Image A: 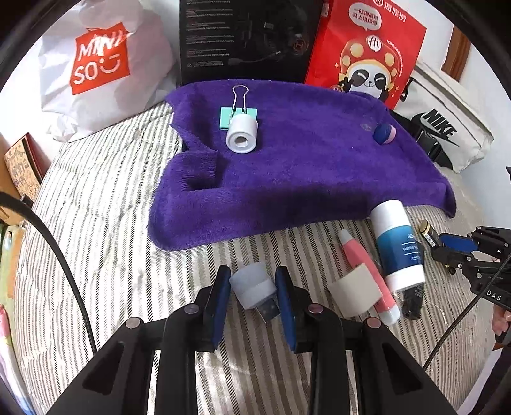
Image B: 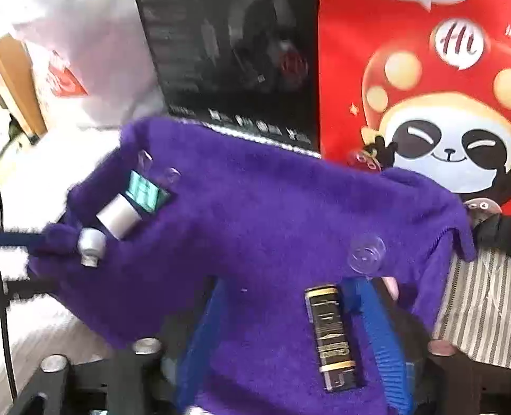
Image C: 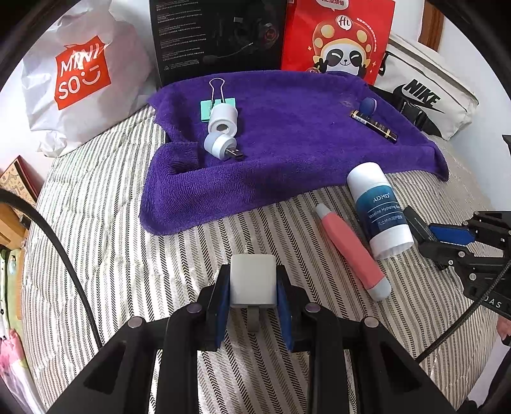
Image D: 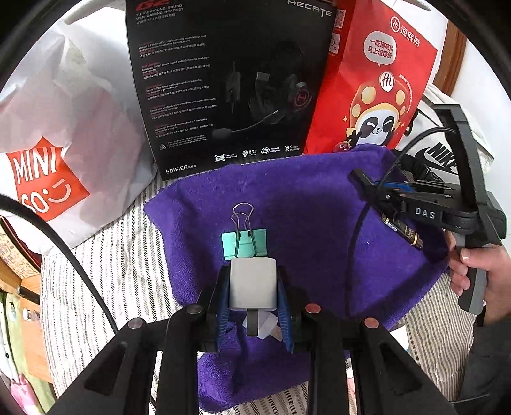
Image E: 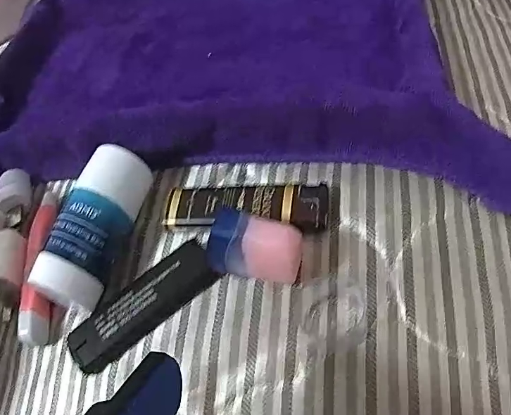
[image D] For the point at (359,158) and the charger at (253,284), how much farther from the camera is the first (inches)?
5.9 inches
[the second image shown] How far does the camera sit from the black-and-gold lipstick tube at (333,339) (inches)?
8.0 inches
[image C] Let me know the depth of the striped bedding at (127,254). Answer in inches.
5.1 inches
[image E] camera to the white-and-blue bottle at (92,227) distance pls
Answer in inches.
7.4 inches
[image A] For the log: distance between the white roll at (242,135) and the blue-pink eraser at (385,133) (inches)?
8.7 inches
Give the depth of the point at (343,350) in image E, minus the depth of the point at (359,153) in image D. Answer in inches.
-3.5 inches
